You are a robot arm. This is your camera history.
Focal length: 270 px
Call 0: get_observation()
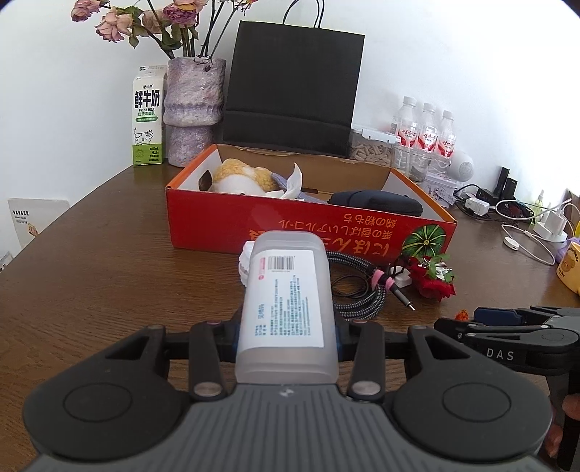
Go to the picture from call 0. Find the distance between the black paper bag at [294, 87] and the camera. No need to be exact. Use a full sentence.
In camera coordinates, the black paper bag at [294, 87] has a depth of 47 cm.
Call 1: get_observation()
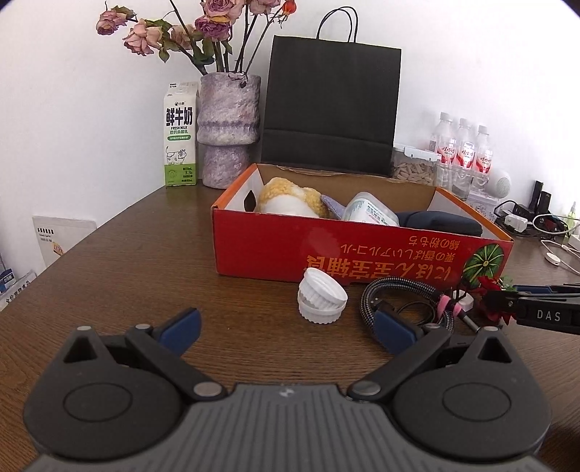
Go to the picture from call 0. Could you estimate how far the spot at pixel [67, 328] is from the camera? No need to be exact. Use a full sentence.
Seen from the camera, the spot at pixel [67, 328] lies at a depth of 16 cm.
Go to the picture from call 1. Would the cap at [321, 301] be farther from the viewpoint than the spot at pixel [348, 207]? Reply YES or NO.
NO.
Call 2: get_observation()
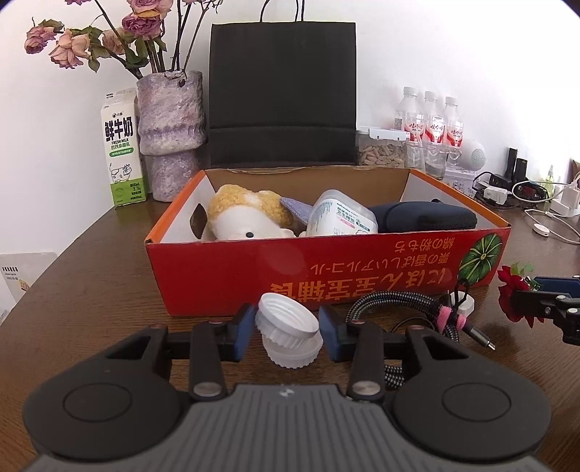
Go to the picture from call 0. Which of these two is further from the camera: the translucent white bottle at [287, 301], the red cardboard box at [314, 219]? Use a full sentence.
Comparing the translucent white bottle at [287, 301] with the red cardboard box at [314, 219], the object at greater depth is the red cardboard box.
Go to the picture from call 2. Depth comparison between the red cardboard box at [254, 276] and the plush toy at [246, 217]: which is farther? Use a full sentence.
For the red cardboard box at [254, 276] versus the plush toy at [246, 217], the deeper object is the plush toy.
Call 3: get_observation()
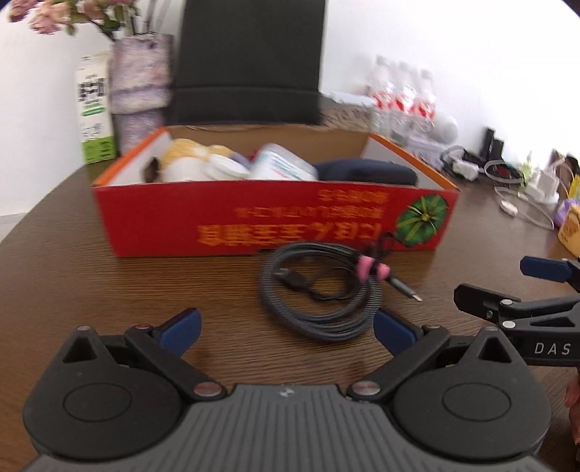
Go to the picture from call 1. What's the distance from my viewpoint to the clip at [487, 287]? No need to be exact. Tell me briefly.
The depth of the clip at [487, 287] is 20 cm.
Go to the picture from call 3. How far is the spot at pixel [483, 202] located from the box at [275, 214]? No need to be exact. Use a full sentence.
A string stretched from the spot at pixel [483, 202] to the box at [275, 214] would measure 43 cm.
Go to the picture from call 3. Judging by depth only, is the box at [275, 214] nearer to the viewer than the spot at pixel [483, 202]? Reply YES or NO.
YES.
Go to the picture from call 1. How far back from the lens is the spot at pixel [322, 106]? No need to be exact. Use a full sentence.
The depth at the spot at pixel [322, 106] is 46 cm.
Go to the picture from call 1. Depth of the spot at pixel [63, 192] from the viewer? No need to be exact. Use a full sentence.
The depth at the spot at pixel [63, 192] is 68 cm.
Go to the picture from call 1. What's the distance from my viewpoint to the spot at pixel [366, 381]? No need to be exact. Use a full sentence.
Looking through the camera, the spot at pixel [366, 381] is about 6 cm away.
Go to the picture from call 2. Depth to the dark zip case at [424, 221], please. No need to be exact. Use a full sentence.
By my estimate, the dark zip case at [424, 221] is 20 cm from the camera.
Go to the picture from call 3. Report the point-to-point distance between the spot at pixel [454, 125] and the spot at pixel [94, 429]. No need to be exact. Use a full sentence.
In the real scene, the spot at pixel [454, 125] and the spot at pixel [94, 429] are separated by 74 cm, point to point.
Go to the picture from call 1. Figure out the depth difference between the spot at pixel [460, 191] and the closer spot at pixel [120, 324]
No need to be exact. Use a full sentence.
With the spot at pixel [120, 324] set to zero depth, the spot at pixel [460, 191] sits at 27 cm.
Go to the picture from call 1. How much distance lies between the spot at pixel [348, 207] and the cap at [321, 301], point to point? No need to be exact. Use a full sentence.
The Euclidean distance from the spot at pixel [348, 207] to the cap at [321, 301] measures 13 cm.
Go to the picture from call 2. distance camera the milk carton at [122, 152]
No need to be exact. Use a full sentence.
The milk carton at [122, 152] appears at a camera distance of 43 cm.
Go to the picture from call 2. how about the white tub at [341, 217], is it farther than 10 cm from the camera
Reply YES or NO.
YES.
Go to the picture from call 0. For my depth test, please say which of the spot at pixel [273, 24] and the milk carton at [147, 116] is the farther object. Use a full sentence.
Depth comparison of the spot at pixel [273, 24] and the milk carton at [147, 116]: the farther is the milk carton at [147, 116].
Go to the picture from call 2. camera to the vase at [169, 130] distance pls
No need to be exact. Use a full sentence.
The vase at [169, 130] appears at a camera distance of 40 cm.
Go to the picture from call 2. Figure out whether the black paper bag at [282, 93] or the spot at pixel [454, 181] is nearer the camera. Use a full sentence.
In the comparison between the spot at pixel [454, 181] and the black paper bag at [282, 93], the closer to the camera is the black paper bag at [282, 93].
